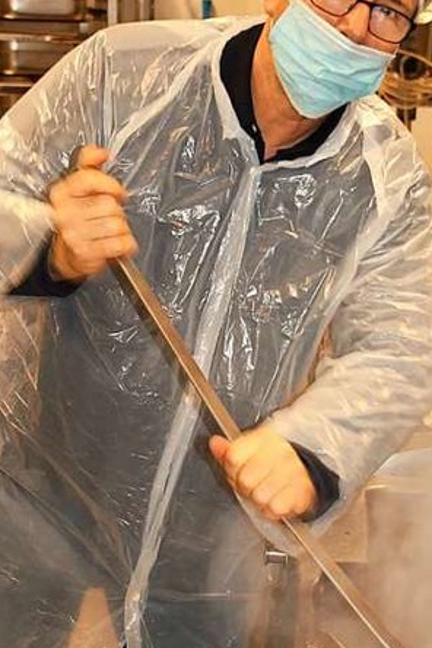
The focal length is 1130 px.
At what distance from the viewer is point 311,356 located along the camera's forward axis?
130cm

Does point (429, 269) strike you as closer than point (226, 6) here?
Yes

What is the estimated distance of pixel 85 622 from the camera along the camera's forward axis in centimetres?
137

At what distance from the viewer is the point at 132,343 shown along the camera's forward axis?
1245 mm

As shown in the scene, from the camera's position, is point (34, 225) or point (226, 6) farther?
point (226, 6)

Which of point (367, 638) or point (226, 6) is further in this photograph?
point (226, 6)

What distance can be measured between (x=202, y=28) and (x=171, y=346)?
39 cm

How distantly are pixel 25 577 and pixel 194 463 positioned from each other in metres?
0.25

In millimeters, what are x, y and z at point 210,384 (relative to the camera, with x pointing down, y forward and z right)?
(66, 1236, -5)

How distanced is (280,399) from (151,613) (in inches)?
11.3

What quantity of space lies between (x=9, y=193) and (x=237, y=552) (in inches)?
18.9

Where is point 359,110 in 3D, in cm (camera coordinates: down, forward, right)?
(-24, 128, 16)

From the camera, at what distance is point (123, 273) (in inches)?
46.8

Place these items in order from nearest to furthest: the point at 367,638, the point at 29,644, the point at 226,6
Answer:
the point at 367,638, the point at 29,644, the point at 226,6

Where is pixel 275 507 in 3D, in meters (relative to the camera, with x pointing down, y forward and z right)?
(0.17, 1.08, 0.06)

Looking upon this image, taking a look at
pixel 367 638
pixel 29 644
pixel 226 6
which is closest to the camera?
pixel 367 638

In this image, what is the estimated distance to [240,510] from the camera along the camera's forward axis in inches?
50.9

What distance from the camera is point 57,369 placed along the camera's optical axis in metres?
1.28

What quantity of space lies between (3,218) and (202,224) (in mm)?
206

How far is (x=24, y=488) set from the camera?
132 cm

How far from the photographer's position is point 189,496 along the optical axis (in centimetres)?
127

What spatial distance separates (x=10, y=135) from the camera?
4.12 feet

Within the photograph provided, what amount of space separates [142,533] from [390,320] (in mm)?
365
